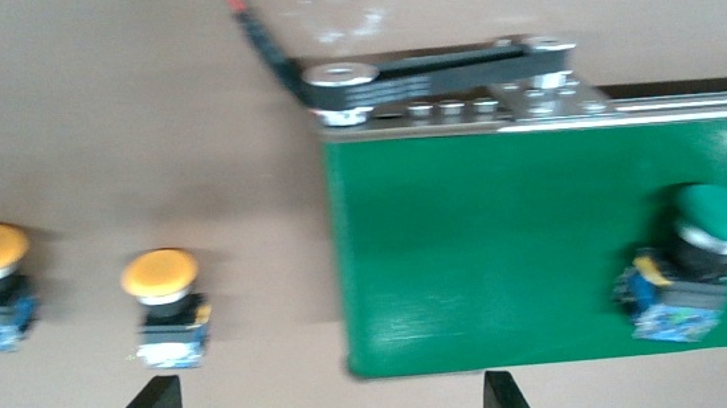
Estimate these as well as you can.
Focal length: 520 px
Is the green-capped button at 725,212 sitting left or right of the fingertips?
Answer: Right
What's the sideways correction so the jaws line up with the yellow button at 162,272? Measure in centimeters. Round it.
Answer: Left by 11 cm
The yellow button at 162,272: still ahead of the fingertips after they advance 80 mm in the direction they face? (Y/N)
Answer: Y
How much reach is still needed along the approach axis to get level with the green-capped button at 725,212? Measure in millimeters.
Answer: 72 mm
